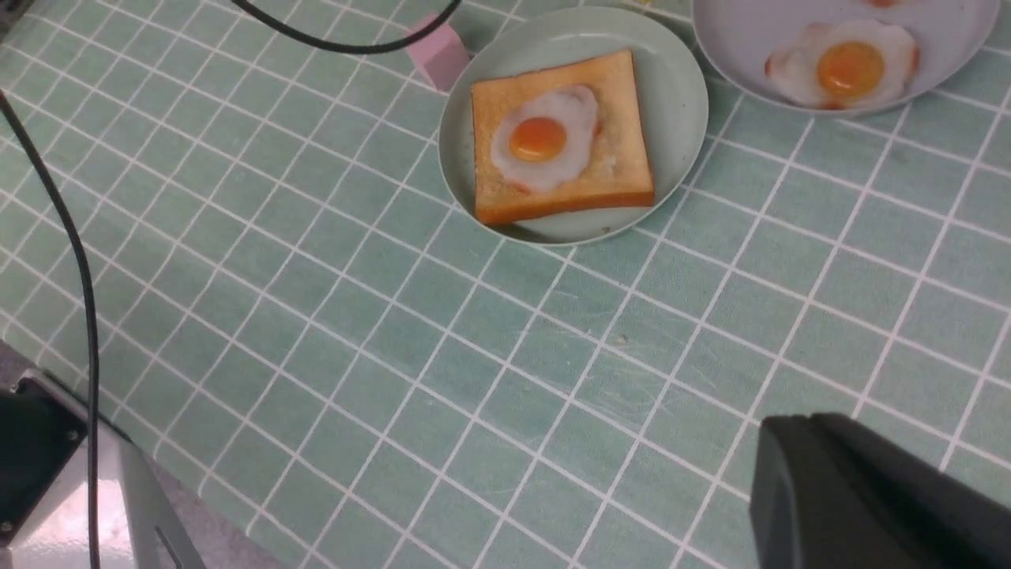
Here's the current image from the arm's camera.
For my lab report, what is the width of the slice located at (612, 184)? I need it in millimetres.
I'd put it at 114 millimeters.
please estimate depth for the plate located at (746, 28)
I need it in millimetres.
It's 495 millimeters away.
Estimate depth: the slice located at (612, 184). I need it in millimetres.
Its depth is about 461 millimeters.
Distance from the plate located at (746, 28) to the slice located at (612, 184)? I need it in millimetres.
Around 151 millimeters, point to point.
